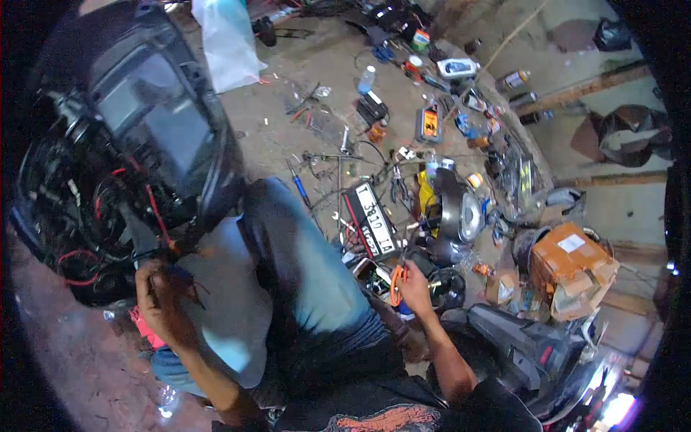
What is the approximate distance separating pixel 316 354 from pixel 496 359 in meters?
0.52

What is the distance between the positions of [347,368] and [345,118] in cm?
90.6

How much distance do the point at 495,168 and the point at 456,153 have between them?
24.4cm

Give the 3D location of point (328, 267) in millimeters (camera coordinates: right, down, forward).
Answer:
(-32, 93, 400)

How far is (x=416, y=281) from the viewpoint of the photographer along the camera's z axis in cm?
47.7

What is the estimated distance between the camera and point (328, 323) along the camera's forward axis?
0.42 metres

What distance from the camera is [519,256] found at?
890 mm

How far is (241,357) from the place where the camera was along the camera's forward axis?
13.26 inches

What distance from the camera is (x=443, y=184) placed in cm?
75.0

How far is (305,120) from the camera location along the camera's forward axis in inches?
34.59

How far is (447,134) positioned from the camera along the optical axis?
0.94 metres

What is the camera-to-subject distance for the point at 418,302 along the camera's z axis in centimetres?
43.4

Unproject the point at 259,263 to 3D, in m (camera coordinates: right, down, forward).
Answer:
(-0.158, 0.085, 0.380)

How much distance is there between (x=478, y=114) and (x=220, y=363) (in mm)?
1376

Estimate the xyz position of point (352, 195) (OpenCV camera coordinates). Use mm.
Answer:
(25, -85, 864)

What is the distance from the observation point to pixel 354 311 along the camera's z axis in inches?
16.70

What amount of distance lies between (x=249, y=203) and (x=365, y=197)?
1.726ft
